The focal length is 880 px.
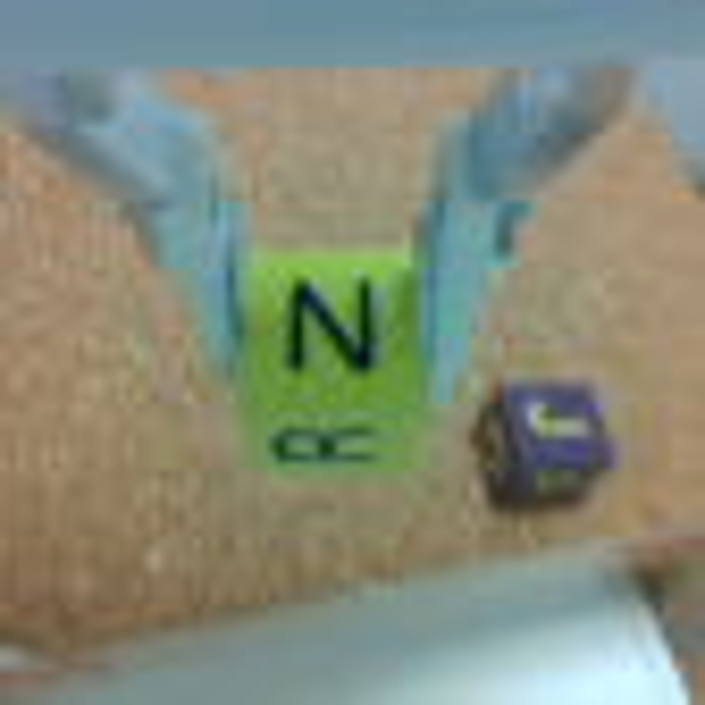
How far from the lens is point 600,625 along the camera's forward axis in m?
0.423

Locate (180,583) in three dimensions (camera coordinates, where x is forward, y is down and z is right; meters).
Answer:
(0.313, 0.081, -0.064)

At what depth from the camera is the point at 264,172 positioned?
0.429 meters

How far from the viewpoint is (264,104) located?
454 mm

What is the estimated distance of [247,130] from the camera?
1.451ft

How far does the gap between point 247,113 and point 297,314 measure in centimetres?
29.6

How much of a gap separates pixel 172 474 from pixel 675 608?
0.273 meters

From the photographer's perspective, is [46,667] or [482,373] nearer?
[46,667]

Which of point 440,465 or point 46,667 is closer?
point 46,667

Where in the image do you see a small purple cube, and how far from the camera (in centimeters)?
(541,440), 33.0 centimeters

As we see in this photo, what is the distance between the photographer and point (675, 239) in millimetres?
455

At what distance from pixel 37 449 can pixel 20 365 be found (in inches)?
1.51

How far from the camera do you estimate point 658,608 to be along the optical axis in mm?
451

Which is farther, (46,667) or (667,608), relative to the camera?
(667,608)

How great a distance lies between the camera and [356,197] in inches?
16.98

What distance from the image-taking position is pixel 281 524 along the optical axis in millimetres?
330

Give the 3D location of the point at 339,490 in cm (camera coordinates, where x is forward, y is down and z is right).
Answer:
(34.2, 5.3, -0.8)

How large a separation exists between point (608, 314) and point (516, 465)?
122 mm
